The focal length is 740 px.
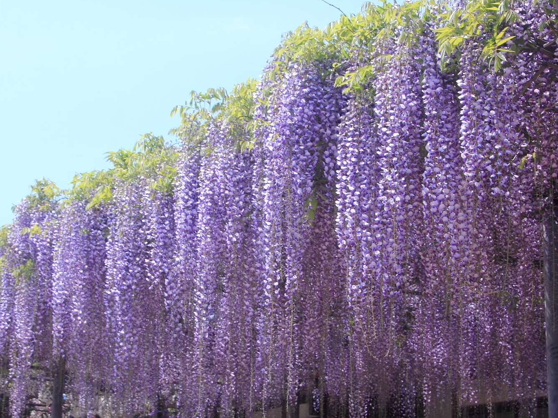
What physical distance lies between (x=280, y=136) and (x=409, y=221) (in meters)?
1.26

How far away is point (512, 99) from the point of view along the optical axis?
440 cm

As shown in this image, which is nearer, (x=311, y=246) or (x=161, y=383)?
(x=311, y=246)

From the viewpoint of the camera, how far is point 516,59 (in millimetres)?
4384

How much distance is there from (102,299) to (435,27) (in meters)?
4.99

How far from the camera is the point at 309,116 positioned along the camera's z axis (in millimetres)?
5696

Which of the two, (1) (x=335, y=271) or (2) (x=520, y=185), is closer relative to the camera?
(2) (x=520, y=185)

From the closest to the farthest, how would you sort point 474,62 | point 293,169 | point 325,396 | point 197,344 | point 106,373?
point 474,62 → point 293,169 → point 197,344 → point 106,373 → point 325,396

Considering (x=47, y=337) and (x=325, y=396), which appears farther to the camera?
(x=325, y=396)

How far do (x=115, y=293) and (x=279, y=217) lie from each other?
9.45ft

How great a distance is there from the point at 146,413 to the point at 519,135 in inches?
332

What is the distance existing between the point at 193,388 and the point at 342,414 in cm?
391

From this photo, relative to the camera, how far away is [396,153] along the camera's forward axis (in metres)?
4.94

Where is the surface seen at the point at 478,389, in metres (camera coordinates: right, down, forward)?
(2.04, 1.86, 7.60)

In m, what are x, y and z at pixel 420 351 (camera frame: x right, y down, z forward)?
(1.62, 1.64, 8.48)

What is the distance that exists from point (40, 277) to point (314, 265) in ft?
16.3

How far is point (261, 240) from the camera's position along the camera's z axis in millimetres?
5836

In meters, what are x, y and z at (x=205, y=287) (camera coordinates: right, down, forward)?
(-0.66, 0.71, 6.60)

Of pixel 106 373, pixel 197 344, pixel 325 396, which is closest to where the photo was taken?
pixel 197 344

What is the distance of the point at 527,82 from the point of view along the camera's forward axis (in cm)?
438

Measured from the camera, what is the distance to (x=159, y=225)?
7.42 metres

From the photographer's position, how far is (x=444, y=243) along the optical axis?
4635 mm

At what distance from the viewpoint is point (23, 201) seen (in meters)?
9.95
